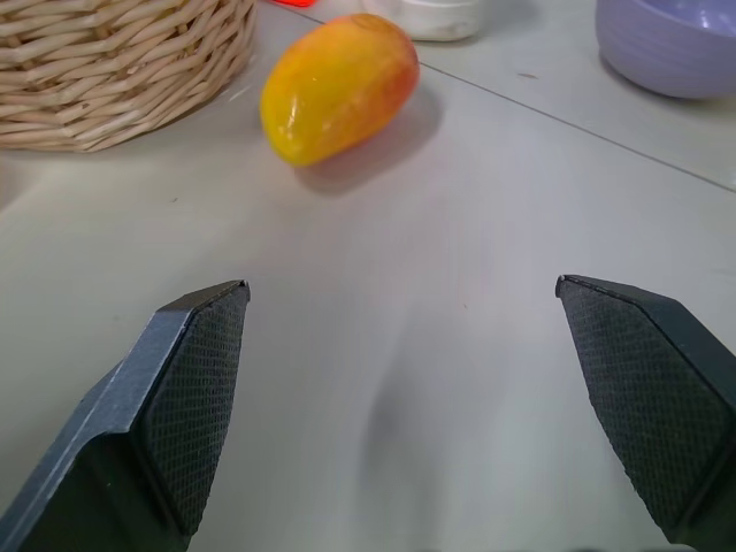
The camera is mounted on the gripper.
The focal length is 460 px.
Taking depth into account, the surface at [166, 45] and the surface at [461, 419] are 20.5 cm apart.
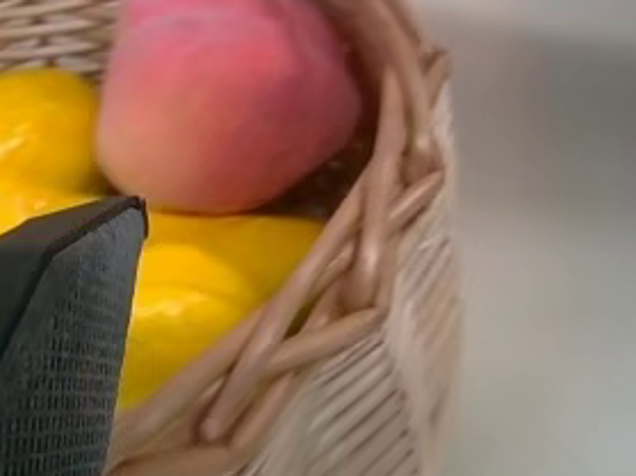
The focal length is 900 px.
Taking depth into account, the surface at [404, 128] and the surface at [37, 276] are 10.0 cm apart.
